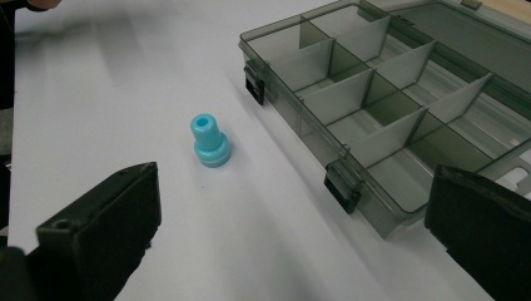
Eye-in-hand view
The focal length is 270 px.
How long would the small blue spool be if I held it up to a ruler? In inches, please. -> I make the small blue spool about 1.5 in.
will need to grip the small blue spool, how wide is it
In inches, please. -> Probably around 0.9 in.
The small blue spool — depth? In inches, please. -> It's about 7.6 in away.
